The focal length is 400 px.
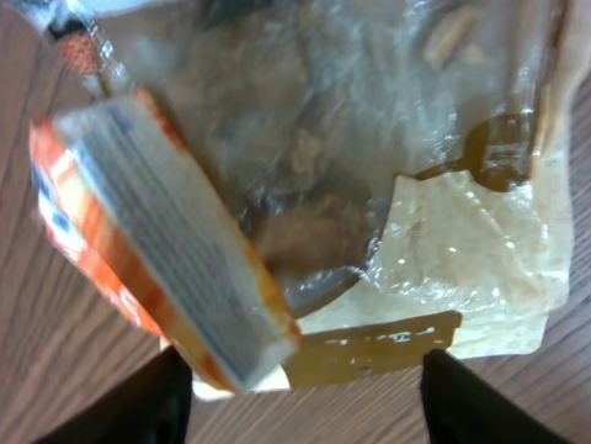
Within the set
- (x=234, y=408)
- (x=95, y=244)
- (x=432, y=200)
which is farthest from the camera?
(x=234, y=408)

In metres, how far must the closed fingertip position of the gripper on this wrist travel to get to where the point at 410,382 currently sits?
0.114

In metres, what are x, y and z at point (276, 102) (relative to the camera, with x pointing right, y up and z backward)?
(-0.006, 0.036, -0.122)

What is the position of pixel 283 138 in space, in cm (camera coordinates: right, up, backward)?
(-0.3, 2.6, -12.6)

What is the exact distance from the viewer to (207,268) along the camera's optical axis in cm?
8.7

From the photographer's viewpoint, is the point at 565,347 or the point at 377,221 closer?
the point at 377,221

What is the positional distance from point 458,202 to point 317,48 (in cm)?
7.0

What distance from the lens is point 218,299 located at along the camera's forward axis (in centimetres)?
8.8

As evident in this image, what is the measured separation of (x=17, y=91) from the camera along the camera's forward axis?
0.406 ft

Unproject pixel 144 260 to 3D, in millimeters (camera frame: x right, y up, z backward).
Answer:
(-31, -8, -82)

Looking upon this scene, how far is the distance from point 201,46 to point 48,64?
46mm

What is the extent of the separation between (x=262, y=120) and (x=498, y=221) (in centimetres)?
8.8

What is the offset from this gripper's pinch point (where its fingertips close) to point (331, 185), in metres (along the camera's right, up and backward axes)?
(0.009, 0.047, -0.039)

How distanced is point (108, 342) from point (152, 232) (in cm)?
12.2

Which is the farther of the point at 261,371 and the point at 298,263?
the point at 298,263

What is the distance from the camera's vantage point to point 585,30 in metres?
0.108

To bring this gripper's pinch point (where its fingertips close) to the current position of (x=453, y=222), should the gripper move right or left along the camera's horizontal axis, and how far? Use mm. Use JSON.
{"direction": "right", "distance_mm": 53}

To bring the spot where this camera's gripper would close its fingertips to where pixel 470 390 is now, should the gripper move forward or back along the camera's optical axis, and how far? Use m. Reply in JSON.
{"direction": "back", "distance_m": 0.026}

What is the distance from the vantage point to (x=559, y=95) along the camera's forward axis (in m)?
0.117

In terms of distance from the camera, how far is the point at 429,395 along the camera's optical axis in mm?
88

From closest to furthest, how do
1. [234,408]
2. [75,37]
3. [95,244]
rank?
[95,244]
[75,37]
[234,408]

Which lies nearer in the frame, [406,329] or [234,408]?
[406,329]

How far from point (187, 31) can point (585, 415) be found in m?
0.249

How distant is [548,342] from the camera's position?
0.171 m

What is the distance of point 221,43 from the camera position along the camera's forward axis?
116mm

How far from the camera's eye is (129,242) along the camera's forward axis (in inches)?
3.21

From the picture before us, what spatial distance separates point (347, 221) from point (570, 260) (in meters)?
0.088
